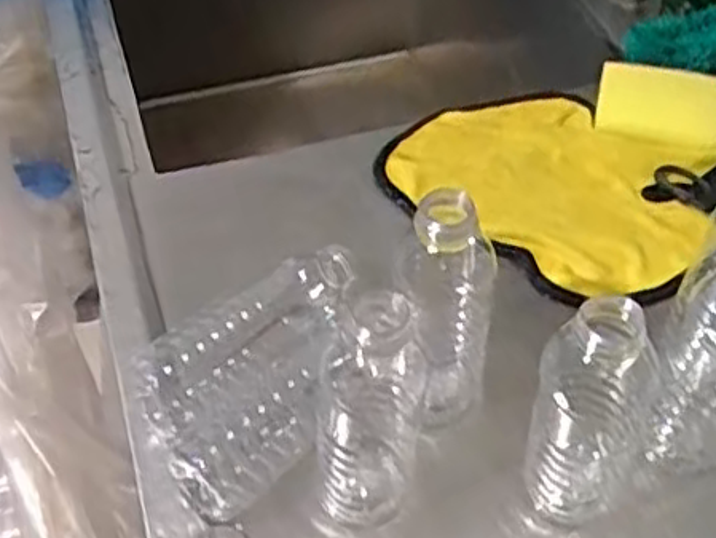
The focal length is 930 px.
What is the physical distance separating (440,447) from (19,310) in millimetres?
382

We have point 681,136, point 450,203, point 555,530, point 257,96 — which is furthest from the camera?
point 257,96

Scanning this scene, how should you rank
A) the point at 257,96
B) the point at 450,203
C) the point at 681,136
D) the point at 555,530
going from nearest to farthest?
1. the point at 450,203
2. the point at 555,530
3. the point at 681,136
4. the point at 257,96

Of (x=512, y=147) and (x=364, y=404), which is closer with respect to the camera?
(x=364, y=404)

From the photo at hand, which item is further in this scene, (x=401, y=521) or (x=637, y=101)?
(x=637, y=101)

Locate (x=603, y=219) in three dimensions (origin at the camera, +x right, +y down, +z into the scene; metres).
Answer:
(0.184, -0.037, 0.704)

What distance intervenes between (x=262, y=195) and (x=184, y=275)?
0.101 m

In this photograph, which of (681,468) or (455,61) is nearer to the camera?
(681,468)

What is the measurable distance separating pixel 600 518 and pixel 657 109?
348mm

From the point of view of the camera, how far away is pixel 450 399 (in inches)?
23.80

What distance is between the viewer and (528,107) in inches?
31.30

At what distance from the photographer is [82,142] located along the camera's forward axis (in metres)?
0.762

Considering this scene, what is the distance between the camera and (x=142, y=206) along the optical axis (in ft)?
2.489

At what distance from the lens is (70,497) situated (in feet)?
2.469

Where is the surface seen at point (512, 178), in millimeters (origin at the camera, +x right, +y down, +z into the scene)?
(122, -72, 740)

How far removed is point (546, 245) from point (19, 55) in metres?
0.926

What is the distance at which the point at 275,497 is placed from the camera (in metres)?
0.545

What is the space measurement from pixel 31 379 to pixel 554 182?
0.434 meters

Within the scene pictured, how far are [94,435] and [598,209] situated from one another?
0.424 metres

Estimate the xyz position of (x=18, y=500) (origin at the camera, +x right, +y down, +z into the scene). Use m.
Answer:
(-0.305, 0.208, 0.828)

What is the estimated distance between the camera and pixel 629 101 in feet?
2.484

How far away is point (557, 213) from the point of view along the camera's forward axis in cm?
71.1

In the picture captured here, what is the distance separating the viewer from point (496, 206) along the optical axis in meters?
0.712
